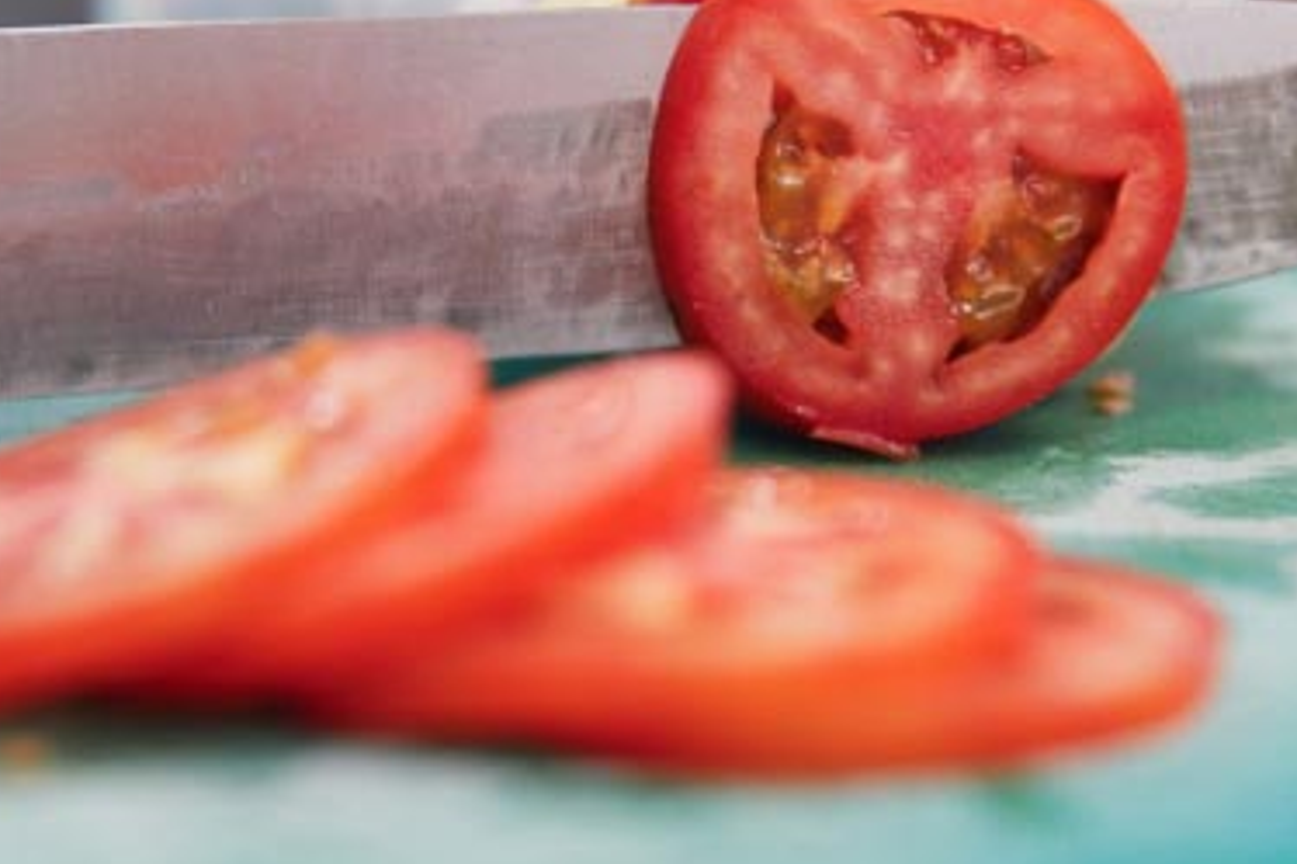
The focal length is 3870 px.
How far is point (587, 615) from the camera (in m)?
0.344
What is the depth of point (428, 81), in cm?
44.9
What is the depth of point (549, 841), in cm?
33.3
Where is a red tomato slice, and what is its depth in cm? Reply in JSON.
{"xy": [729, 615], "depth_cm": 34.3}
